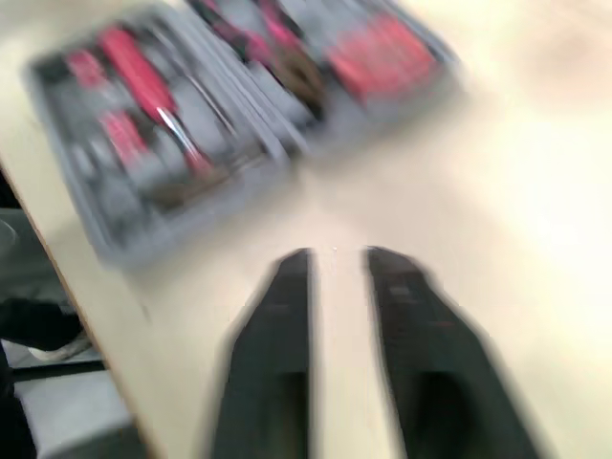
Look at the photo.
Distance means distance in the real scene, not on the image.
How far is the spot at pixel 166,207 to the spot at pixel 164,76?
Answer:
11.3 centimeters
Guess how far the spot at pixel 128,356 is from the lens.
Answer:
19.3 centimeters
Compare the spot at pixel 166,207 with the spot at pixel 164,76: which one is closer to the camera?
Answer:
the spot at pixel 166,207
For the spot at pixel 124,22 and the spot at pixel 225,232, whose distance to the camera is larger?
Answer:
the spot at pixel 124,22
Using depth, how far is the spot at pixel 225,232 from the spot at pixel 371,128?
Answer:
10.9 centimeters
